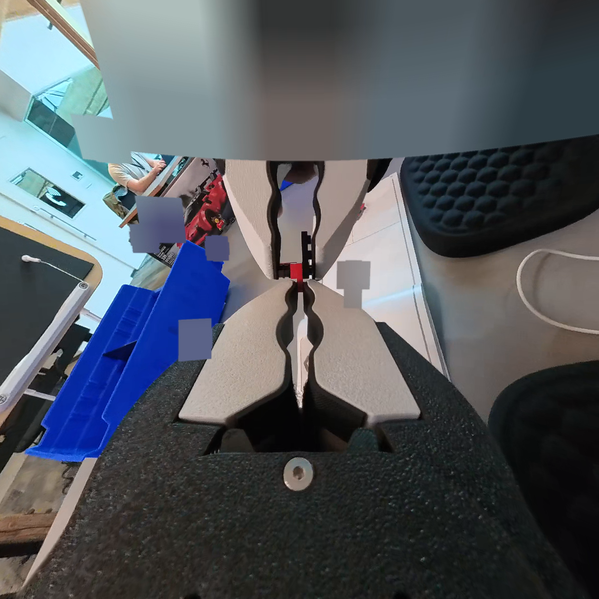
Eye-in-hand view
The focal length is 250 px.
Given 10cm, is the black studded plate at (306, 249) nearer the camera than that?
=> No
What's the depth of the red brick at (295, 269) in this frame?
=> 13.1cm
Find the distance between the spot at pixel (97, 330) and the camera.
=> 42.6cm
